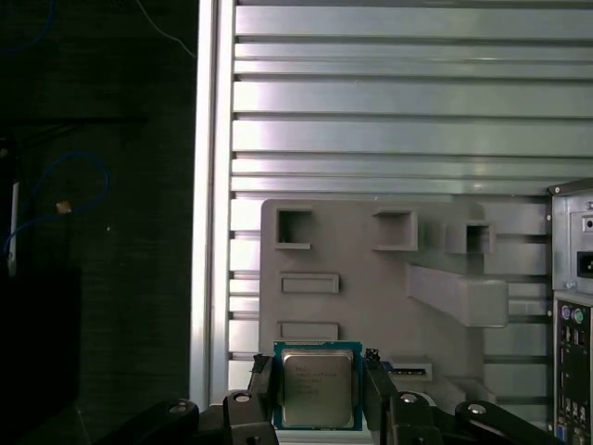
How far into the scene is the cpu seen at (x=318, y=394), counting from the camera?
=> About 0.149 meters
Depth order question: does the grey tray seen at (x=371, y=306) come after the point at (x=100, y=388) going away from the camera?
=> No
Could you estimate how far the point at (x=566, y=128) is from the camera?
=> About 0.367 meters
